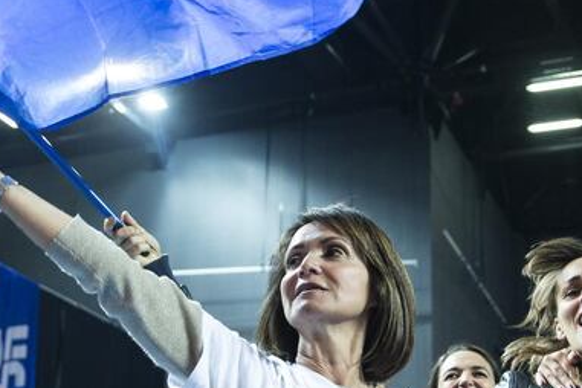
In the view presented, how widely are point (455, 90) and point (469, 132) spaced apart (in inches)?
69.8

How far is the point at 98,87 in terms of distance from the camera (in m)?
1.91

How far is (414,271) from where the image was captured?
958 centimetres

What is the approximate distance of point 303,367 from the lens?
5.54 feet

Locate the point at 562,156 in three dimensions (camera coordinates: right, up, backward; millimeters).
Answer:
(3612, 510, -12821)

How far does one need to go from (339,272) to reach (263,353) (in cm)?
23

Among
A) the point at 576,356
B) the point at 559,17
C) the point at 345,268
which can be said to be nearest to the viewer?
the point at 345,268

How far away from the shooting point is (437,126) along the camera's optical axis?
10640 mm

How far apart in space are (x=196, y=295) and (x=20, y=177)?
302 cm

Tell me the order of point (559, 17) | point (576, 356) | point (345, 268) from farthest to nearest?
point (559, 17), point (576, 356), point (345, 268)

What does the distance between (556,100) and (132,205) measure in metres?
5.10

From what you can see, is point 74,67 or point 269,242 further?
point 269,242

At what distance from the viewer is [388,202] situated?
10.1m

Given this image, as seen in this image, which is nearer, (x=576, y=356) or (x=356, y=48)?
(x=576, y=356)

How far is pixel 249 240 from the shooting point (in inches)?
407

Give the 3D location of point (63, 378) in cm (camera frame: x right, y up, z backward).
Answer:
(-203, -166, -897)

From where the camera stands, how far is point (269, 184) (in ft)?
34.6

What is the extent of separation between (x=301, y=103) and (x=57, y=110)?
877 cm

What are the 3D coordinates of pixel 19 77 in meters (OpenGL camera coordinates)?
(-0.48, 0.20, -1.82)

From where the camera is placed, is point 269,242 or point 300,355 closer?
point 300,355

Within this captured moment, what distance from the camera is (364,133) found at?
34.5ft

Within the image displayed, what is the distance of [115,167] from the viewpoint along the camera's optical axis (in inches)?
448

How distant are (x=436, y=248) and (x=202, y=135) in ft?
9.81
